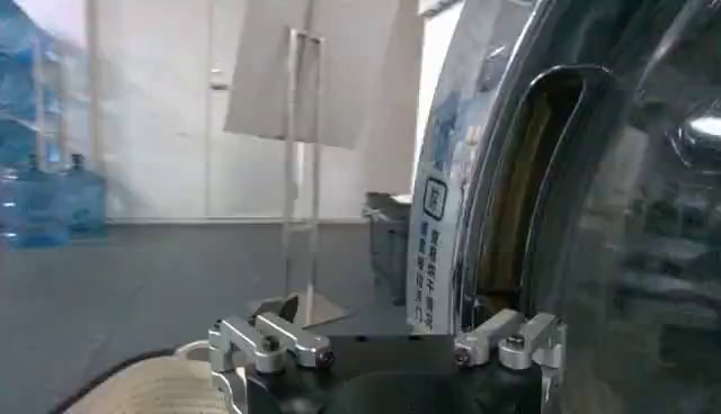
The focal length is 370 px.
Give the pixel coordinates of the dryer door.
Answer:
(631, 201)

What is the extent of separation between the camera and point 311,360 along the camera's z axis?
13.6 cm
